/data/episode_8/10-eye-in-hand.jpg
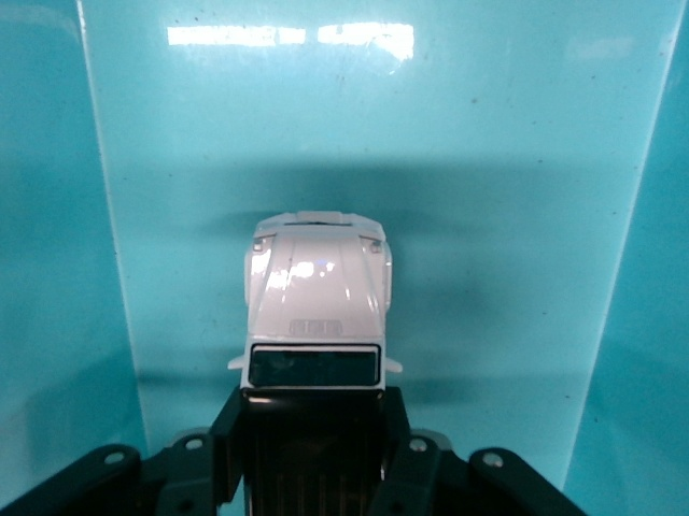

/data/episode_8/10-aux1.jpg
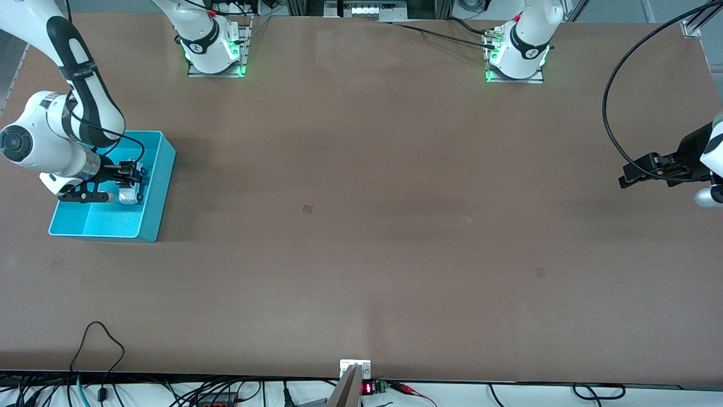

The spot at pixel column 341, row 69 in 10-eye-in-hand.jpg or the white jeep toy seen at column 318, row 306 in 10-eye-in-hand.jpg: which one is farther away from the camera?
The farther one is the spot at pixel column 341, row 69 in 10-eye-in-hand.jpg.

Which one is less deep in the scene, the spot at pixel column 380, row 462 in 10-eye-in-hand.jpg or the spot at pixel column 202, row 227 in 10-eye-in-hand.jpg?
It looks like the spot at pixel column 380, row 462 in 10-eye-in-hand.jpg is nearer.

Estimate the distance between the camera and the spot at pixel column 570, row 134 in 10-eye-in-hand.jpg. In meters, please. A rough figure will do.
Around 0.17 meters.

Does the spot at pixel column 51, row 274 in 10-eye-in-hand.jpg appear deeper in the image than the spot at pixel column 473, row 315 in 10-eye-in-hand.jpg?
no

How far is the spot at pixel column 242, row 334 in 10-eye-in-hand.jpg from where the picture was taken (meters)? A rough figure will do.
It's roughly 0.19 meters from the lens.

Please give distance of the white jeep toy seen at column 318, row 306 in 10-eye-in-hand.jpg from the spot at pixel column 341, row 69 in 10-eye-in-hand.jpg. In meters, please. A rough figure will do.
The distance is about 0.09 meters.

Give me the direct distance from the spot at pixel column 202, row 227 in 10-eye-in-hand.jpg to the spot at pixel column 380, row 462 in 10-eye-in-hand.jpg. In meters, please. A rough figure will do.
approx 0.11 meters

